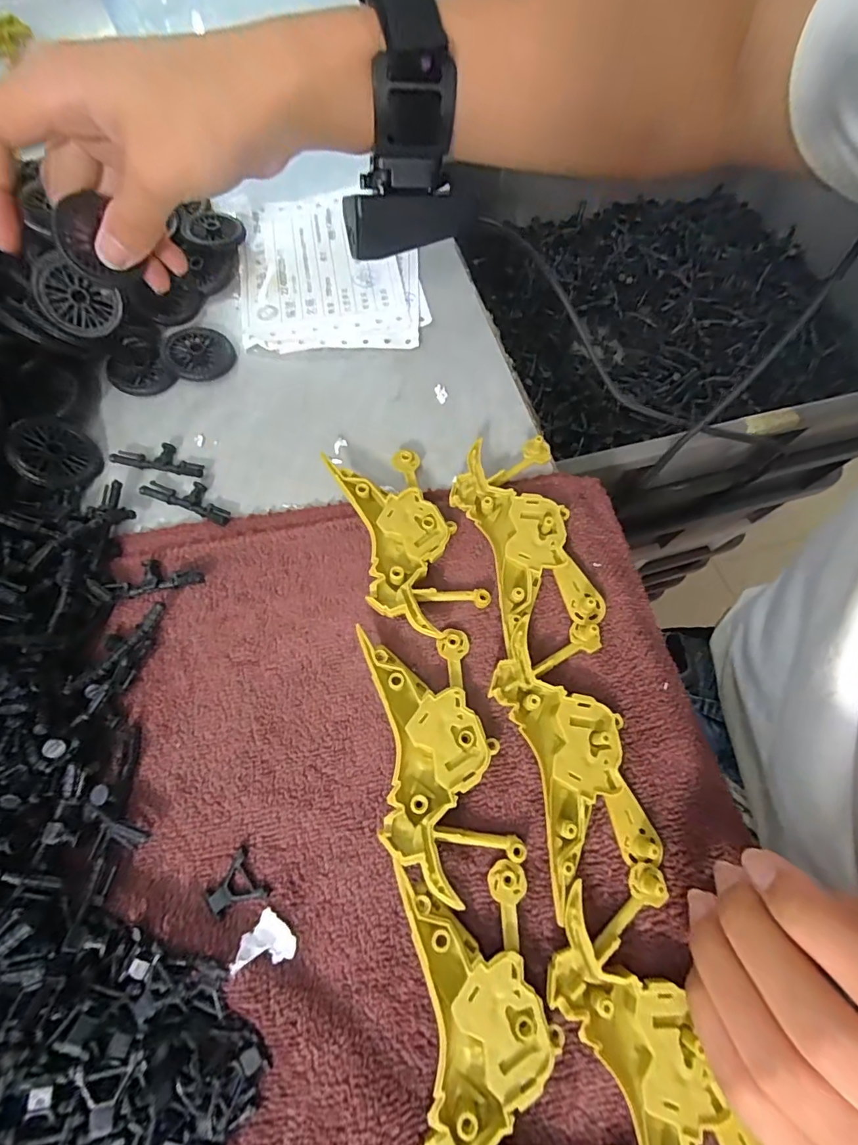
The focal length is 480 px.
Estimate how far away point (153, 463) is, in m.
0.254
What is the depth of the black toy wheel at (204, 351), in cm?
28.2
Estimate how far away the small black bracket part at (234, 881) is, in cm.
18.1
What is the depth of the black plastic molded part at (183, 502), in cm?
24.8
